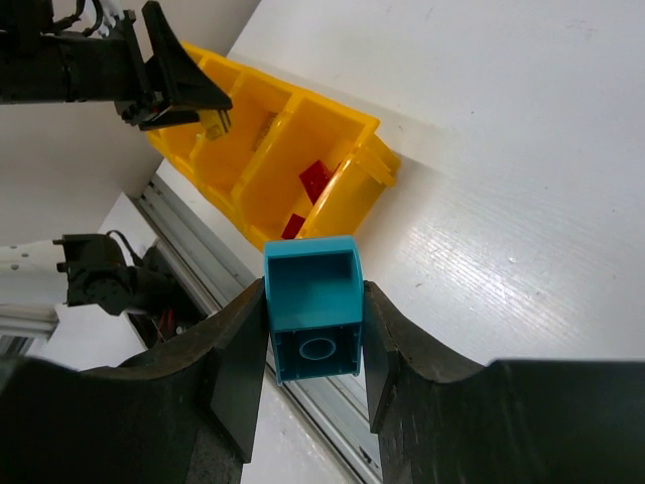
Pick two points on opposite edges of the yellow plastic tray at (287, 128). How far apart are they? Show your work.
Real size ≈ 17.1 cm
Opposite edges: (241, 230), (300, 88)
Size in the image = √((300 − 241)² + (230 − 88)²) = 154 px
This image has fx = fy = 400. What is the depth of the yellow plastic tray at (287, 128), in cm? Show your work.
Depth = focal length × real size / size in the image = 400 × 17.1 / 154 = 44.4 cm
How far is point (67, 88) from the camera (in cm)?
34.0
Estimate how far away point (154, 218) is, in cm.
70.4
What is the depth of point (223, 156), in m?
0.527
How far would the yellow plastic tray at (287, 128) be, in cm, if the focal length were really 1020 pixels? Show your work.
Depth = focal length × real size / size in the image = 1020 × 17.1 / 154 = 113.3 cm
